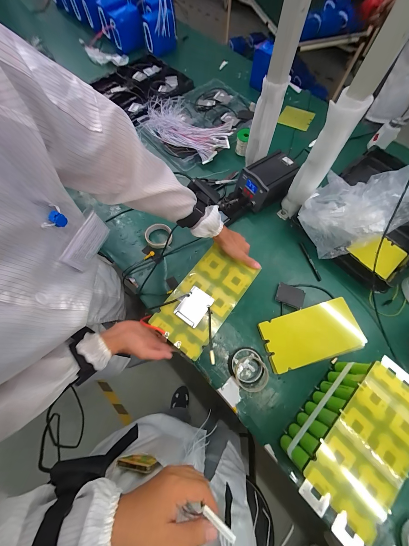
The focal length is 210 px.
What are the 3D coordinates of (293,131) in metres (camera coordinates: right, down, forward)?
(0.387, -0.619, 0.898)

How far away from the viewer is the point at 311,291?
0.647 meters

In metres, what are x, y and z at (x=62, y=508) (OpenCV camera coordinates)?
(-0.175, 0.291, 0.254)

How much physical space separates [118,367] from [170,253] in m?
0.391

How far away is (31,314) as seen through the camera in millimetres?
270

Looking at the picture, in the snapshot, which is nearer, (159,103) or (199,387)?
(159,103)

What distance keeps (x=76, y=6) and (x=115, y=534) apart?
6.723 ft

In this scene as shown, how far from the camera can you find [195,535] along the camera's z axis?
23.7cm

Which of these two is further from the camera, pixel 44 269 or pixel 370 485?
pixel 370 485

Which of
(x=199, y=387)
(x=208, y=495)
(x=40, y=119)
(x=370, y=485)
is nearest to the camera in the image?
(x=40, y=119)

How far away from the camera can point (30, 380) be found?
303 mm

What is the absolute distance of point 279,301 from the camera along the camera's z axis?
2.044 feet

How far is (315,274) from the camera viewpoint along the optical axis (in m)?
0.661

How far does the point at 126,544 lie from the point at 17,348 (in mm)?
257

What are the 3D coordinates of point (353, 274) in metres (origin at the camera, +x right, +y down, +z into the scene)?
(0.462, 0.005, 0.637)

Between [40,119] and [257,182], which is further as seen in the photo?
[257,182]

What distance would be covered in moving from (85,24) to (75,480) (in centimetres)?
193.5

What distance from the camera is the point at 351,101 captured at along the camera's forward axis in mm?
416

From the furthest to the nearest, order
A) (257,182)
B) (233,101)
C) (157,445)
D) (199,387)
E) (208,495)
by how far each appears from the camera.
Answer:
(199,387) > (233,101) > (257,182) > (157,445) > (208,495)

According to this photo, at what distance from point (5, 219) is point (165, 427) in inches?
24.28

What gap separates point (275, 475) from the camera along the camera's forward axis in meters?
1.127

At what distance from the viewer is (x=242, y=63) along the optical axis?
98.1cm

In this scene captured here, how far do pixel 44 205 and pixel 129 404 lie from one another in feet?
3.986
